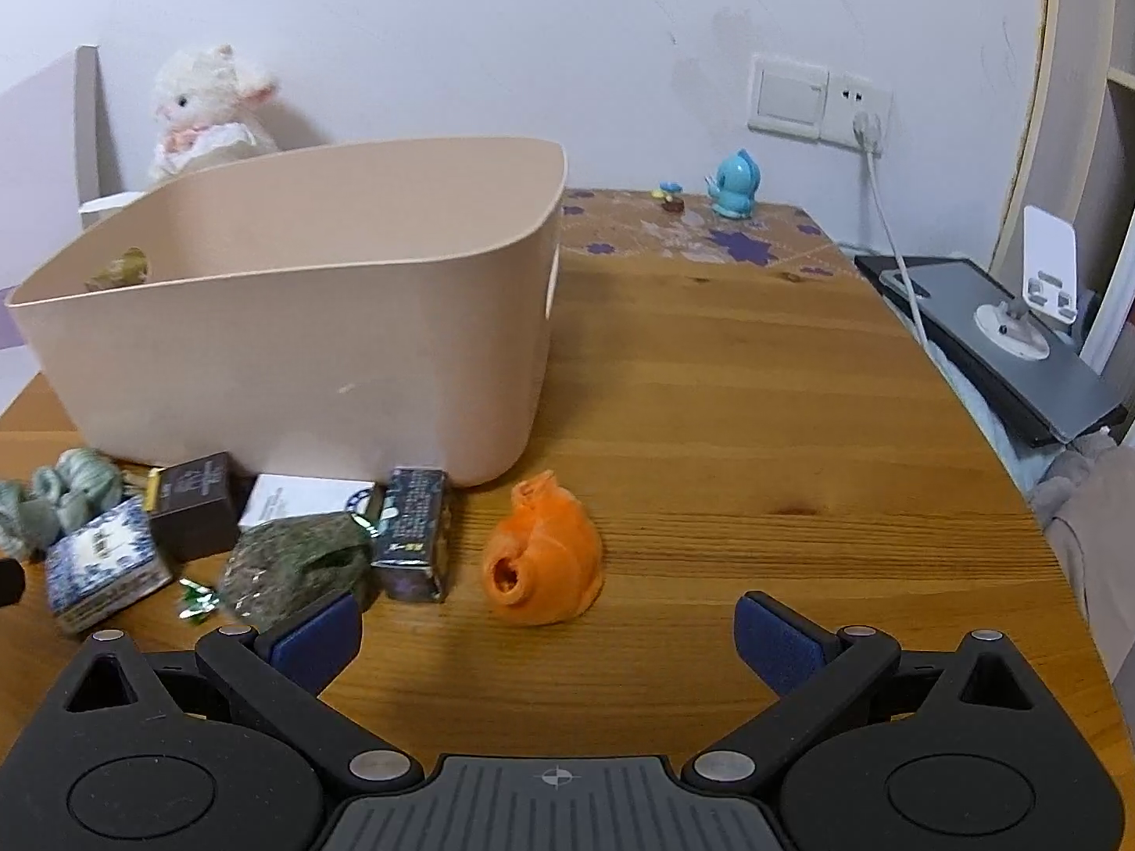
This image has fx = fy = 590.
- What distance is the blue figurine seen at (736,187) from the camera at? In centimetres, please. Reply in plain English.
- The depth of the blue figurine seen at (736,187) is 52.5 cm.
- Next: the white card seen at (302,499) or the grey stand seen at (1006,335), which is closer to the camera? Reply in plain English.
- Comparing the white card seen at (302,499) and the grey stand seen at (1006,335), the smaller distance from the camera belongs to the white card.
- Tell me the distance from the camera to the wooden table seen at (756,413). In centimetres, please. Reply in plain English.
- The distance between the lens and the wooden table seen at (756,413) is 31.1 cm.
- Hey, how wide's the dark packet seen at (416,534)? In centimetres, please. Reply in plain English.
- The breadth of the dark packet seen at (416,534) is about 2.7 cm.
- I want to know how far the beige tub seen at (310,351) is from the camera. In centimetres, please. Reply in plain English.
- The beige tub seen at (310,351) lies at roughly 19.8 cm from the camera.
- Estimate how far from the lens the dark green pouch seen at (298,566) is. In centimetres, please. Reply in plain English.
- The camera sees the dark green pouch seen at (298,566) at a depth of 19.7 cm.
